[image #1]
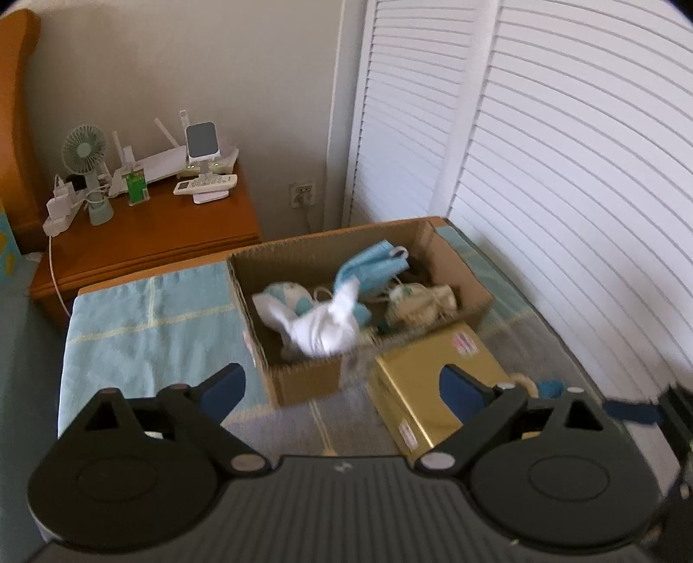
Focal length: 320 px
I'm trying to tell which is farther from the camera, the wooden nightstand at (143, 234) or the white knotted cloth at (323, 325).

wooden nightstand

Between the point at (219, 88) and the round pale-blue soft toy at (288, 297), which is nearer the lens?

round pale-blue soft toy at (288, 297)

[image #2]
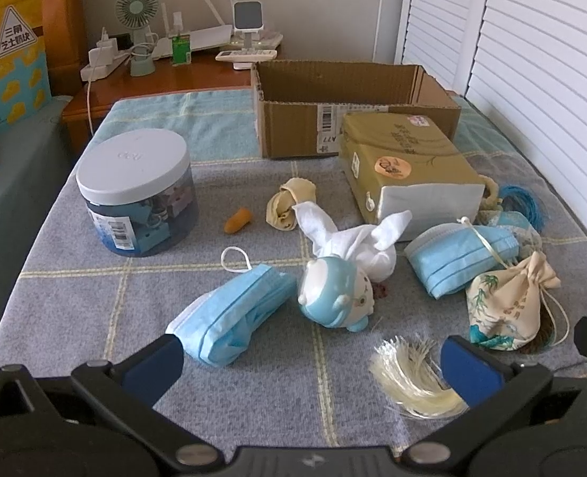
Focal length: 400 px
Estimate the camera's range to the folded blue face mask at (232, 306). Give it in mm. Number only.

237

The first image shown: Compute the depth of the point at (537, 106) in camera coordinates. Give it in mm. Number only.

303

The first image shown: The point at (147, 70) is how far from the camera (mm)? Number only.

534

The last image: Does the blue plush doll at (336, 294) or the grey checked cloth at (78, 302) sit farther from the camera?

grey checked cloth

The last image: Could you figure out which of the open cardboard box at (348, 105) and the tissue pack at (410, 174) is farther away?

open cardboard box

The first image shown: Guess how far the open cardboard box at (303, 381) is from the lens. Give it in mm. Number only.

237

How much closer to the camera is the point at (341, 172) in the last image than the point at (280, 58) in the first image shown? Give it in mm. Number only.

257

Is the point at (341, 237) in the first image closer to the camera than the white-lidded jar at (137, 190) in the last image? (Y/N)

N

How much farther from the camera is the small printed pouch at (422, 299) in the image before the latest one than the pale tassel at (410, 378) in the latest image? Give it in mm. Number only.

92

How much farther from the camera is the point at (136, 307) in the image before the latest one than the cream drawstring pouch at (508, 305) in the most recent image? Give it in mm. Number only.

85

